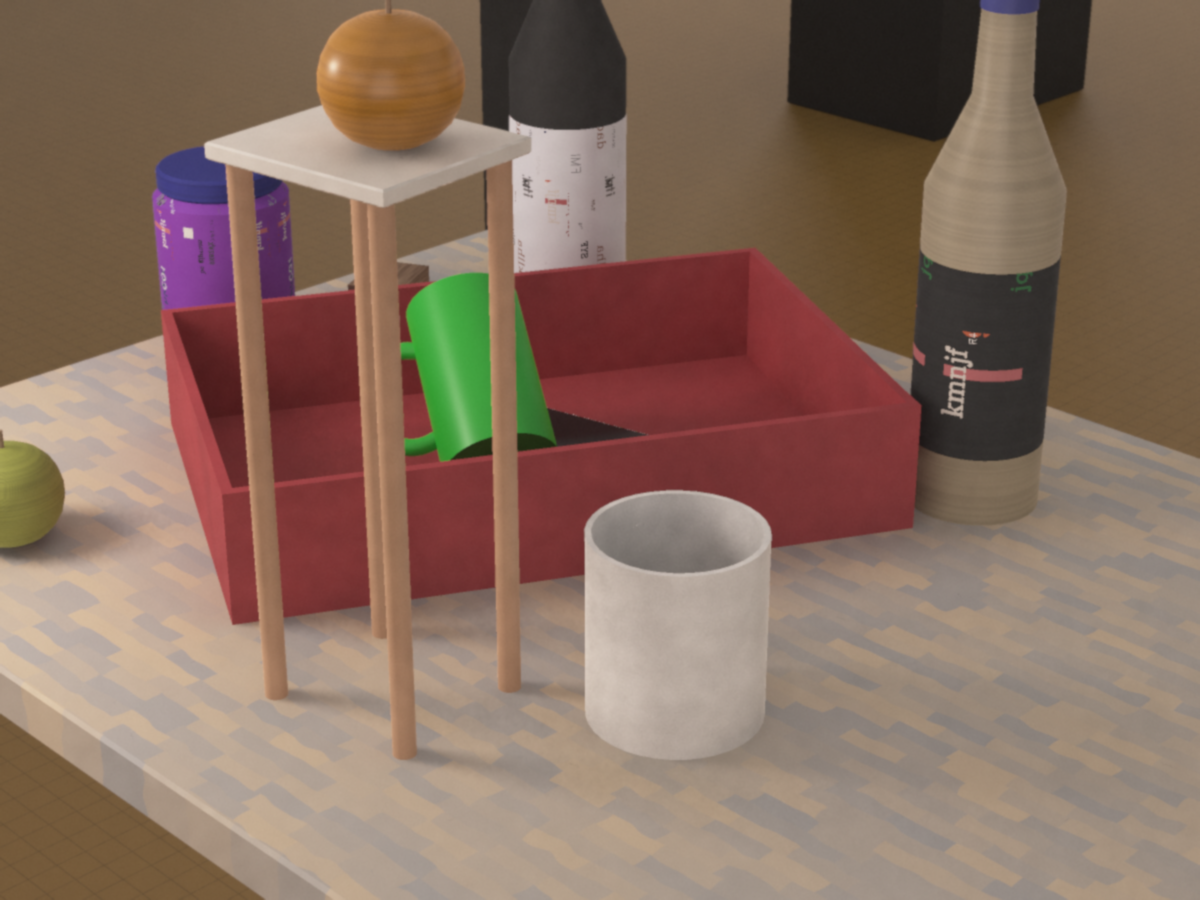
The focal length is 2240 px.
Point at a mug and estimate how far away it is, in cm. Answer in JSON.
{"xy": [676, 628], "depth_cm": 100.7}
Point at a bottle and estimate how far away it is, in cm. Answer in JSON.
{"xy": [988, 288], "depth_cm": 119.2}
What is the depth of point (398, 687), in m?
1.021
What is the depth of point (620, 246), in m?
1.477
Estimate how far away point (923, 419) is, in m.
1.245
